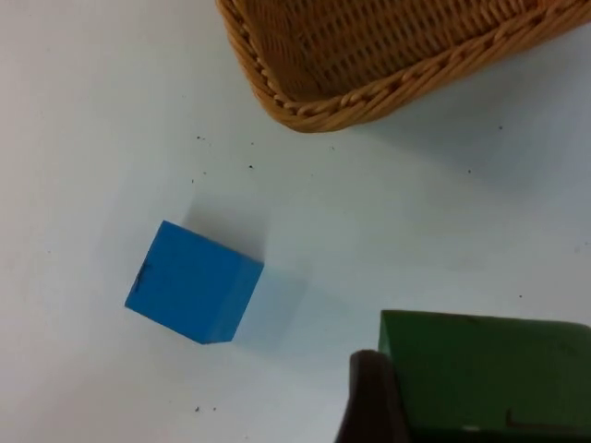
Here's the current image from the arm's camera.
Input: am i right that the surface at 124,202 is further from camera than the surface at 491,275
Return JSON.
Output: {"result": true}
Input: am i right that the surface at 572,26 is further from camera than the surface at 471,154
Return JSON.
Output: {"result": false}
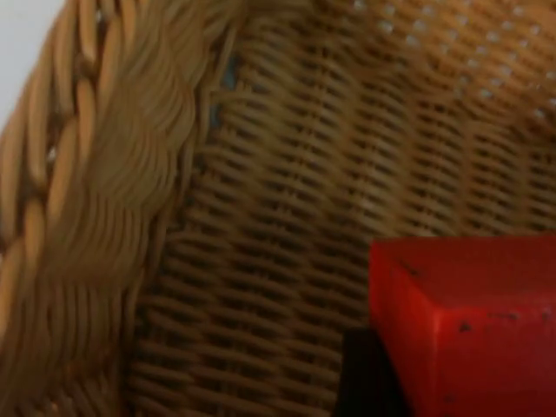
Input: am i right that the surface at 221,342 is further from camera than the surface at 533,215
Return JSON.
Output: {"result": false}
Input: am i right that the surface at 453,232 is further from camera than the surface at 453,394
Return JSON.
Output: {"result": true}
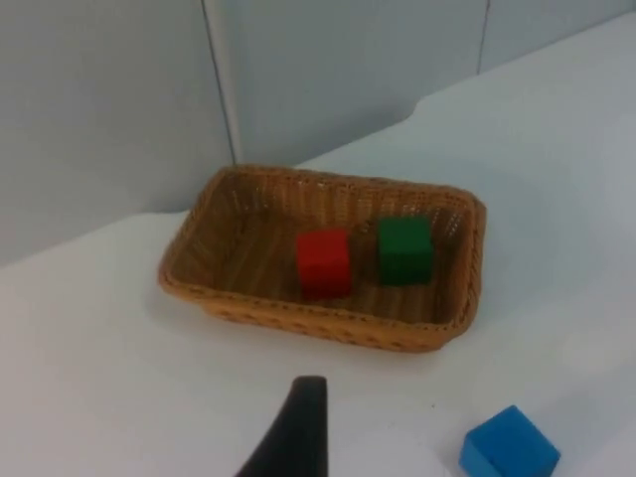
Input: am i right that the surface at 132,255 is further from camera than the surface at 457,300
Return JSON.
Output: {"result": true}
